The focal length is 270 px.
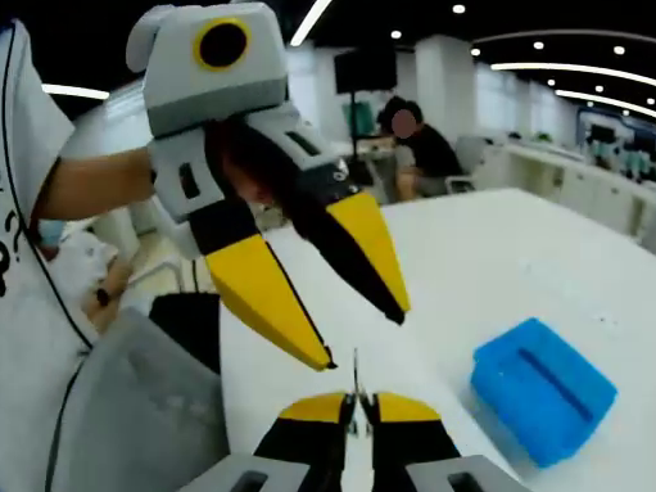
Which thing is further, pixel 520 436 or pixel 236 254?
pixel 520 436

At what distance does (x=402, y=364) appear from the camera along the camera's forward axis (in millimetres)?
317

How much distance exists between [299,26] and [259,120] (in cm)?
408.8

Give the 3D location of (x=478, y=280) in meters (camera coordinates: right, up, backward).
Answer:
(0.278, -0.063, -0.448)

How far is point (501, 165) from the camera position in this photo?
7.819 feet

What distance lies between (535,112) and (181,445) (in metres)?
6.274

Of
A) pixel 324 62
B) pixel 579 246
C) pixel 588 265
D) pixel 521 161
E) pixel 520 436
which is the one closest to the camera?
pixel 520 436

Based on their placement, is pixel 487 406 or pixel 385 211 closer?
pixel 487 406

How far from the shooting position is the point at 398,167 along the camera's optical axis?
2.166 metres

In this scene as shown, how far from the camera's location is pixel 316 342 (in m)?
0.081

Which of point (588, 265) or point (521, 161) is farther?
point (521, 161)

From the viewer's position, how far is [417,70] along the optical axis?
3.281m

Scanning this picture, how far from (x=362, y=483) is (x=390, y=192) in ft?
7.360

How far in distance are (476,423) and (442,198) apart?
79.1 centimetres

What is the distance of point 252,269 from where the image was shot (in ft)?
0.283

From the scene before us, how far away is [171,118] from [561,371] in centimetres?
43.7

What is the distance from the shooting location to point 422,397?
0.266m

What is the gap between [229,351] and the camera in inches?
14.53

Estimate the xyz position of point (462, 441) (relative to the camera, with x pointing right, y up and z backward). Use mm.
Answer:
(135, -205, -204)

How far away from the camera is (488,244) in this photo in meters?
0.559

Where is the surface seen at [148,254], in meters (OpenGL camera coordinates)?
(-2.052, -0.077, -2.601)

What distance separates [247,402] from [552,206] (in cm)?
110.9

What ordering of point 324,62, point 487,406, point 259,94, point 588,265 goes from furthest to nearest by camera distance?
point 324,62
point 588,265
point 487,406
point 259,94
